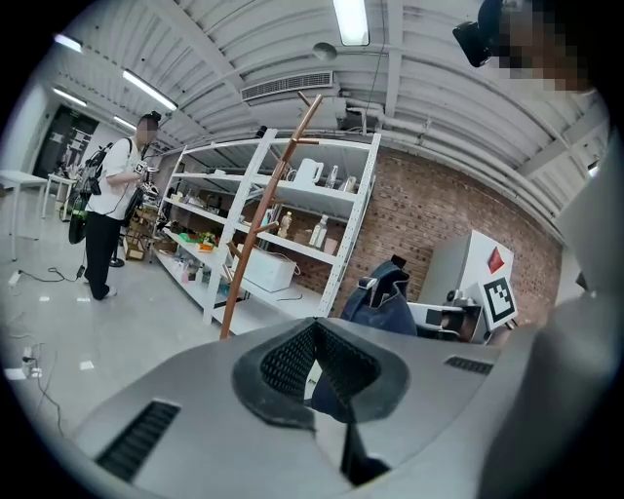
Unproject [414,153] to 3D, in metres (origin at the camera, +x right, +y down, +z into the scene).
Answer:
(1.248, -1.151, 1.405)

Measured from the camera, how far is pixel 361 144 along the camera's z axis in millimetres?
908

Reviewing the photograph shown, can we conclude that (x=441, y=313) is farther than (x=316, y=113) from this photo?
No

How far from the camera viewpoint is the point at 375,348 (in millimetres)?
64

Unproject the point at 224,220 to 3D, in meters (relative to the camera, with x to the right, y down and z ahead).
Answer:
(-0.780, -0.237, 1.184)

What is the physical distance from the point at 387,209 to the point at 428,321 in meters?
1.535

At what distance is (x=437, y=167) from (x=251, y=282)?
235.1cm

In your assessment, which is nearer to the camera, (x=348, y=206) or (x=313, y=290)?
(x=348, y=206)

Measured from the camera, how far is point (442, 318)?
0.140 m

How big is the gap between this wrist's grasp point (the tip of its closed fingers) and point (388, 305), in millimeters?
65

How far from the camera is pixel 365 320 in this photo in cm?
12.7

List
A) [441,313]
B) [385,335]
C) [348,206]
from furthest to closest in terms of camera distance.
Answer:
[348,206] → [441,313] → [385,335]

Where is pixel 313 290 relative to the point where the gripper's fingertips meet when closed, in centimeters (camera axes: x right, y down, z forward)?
(0.1, 42.4, 145.9)

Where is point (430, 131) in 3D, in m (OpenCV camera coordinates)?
(1.155, -1.144, 0.979)

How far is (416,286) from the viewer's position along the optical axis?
4.216 feet

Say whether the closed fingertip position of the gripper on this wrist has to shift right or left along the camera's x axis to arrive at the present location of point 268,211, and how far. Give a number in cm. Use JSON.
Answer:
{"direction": "left", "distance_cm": 36.5}

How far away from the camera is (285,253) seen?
5.556 ft

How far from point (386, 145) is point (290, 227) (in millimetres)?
1570

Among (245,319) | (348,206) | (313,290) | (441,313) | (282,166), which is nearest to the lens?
(441,313)

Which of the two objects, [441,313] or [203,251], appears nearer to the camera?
[441,313]

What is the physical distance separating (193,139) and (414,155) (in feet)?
15.564

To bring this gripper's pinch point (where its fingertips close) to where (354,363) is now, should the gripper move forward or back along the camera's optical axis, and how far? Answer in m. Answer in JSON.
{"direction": "back", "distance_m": 0.041}

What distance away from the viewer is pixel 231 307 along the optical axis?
0.479 m

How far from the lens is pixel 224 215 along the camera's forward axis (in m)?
1.321

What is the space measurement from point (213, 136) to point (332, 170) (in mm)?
3051

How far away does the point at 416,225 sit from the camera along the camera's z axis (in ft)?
4.412

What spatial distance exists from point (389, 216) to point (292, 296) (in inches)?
48.79
